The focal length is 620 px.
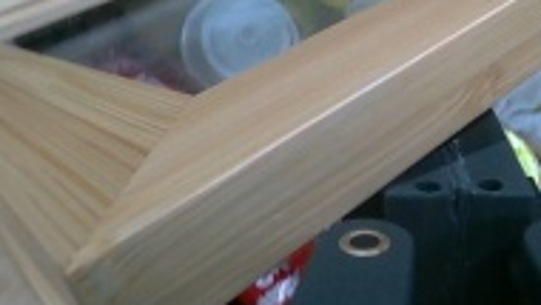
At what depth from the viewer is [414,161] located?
8.5 centimetres

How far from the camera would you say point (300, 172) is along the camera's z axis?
0.075 metres

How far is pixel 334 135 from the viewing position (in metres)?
0.076

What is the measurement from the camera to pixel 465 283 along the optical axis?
0.079 metres

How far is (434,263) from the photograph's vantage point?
79mm

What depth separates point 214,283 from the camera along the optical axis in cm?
7.4

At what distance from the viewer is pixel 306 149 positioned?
75mm

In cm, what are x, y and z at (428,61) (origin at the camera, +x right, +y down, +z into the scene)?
(2.1, -1.2, 8.1)

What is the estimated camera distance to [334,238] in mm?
74

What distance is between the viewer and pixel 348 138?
0.255 ft

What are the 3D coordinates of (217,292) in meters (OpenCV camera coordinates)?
(-0.006, 0.016, 0.074)

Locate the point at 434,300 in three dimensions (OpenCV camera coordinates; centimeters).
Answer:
(2.2, 2.0, 8.0)

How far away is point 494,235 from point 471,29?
0.095 ft
